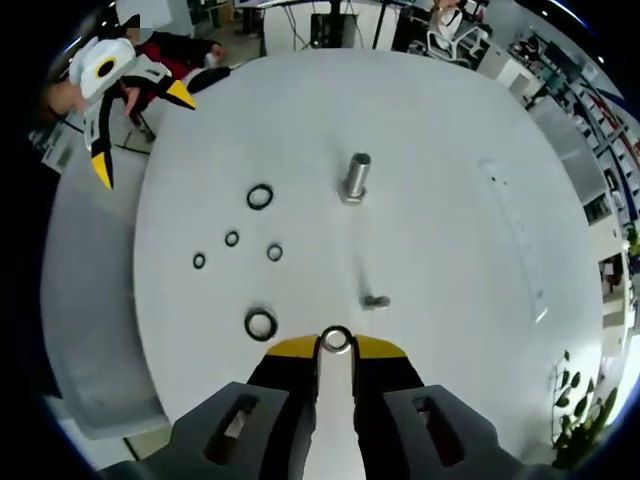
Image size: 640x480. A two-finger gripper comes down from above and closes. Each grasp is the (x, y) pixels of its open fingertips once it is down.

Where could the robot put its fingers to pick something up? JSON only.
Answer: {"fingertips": [[338, 164], [373, 193]]}

